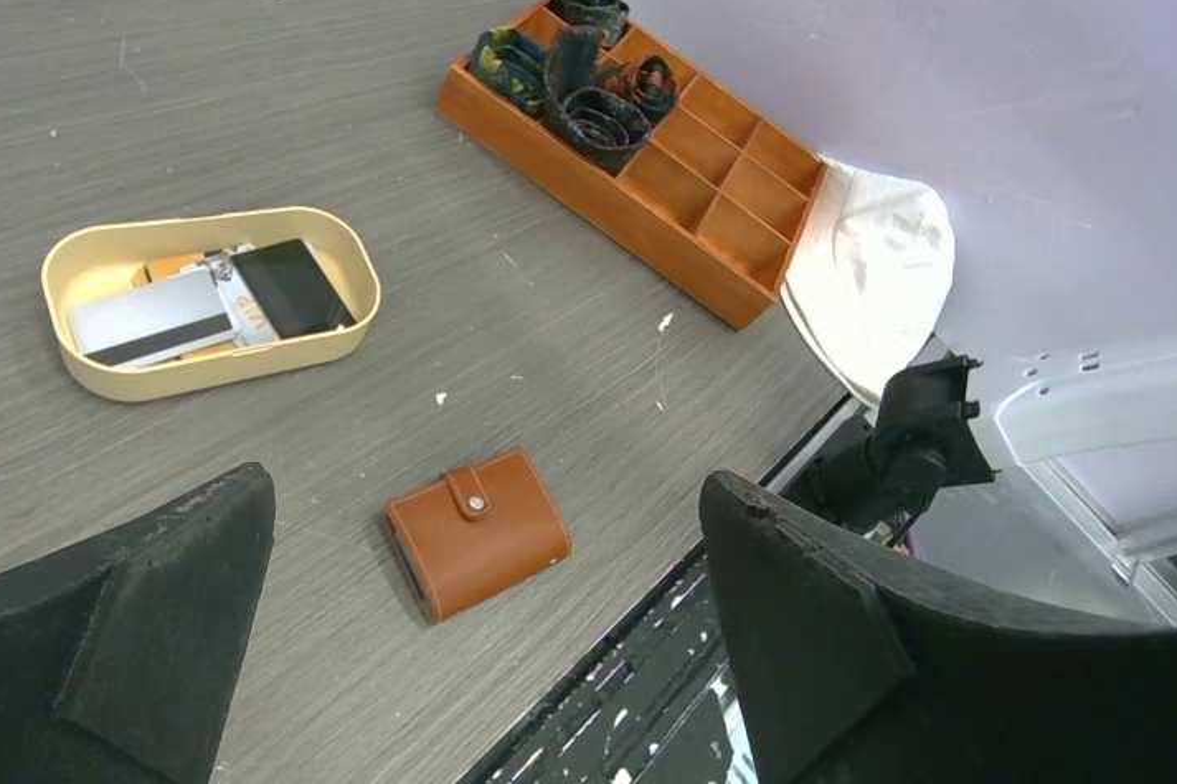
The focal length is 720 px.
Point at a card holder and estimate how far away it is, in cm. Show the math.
Location: (479, 532)
Opposite edges: (447, 472), (505, 589)
Apparent size = √((505 − 447)² + (589 − 472)²) = 131 px
Real size ≈ 7.9 cm
Distance = focal length × real size / apparent size = 720 × 7.9 / 131 = 43.4 cm
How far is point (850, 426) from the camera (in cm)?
64.8
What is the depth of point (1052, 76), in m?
0.616
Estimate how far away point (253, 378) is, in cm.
45.0
